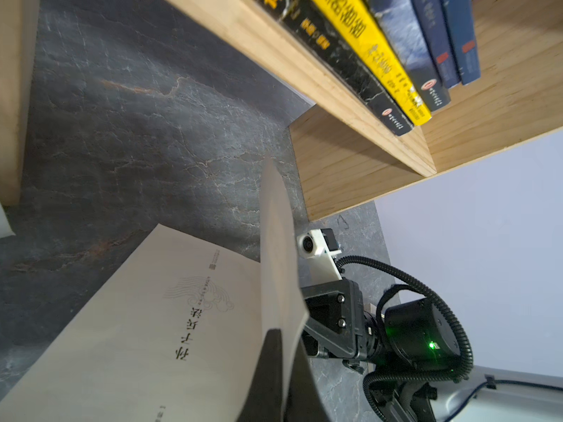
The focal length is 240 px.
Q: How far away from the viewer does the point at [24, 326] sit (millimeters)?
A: The distance from the camera to the point at [24, 326] is 162 mm.
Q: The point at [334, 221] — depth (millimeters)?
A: The point at [334, 221] sits 520 mm from the camera.
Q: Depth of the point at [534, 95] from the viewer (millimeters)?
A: The camera sees the point at [534, 95] at a depth of 258 mm.
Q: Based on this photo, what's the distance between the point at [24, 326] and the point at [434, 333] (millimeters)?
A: The 3D distance between the point at [24, 326] and the point at [434, 333] comes to 344 mm.
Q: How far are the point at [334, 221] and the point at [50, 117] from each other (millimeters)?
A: As the crow flies, the point at [334, 221] to the point at [50, 117] is 459 mm.
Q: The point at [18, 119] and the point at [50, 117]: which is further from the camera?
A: Of the point at [18, 119] and the point at [50, 117], the more remote from the camera is the point at [50, 117].
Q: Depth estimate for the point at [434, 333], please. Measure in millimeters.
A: Seen from the camera, the point at [434, 333] lies at a depth of 243 mm.
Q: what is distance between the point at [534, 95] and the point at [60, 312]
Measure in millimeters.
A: distance from the point at [534, 95] to the point at [60, 312] is roughly 482 mm
